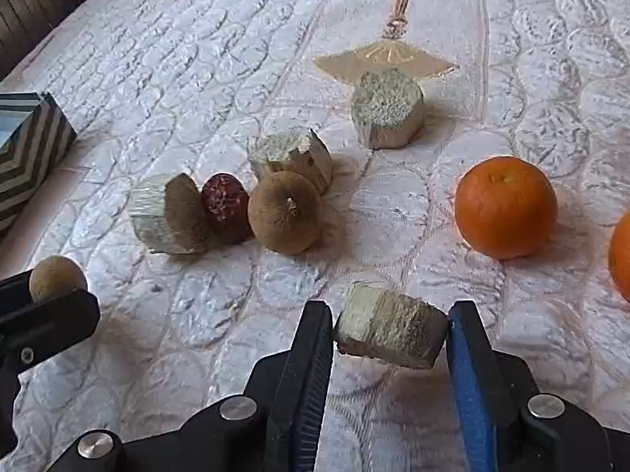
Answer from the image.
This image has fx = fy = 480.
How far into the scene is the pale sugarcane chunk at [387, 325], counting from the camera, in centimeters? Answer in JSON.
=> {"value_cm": 10.7}
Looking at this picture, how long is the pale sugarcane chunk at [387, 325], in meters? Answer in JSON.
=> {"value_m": 0.025}
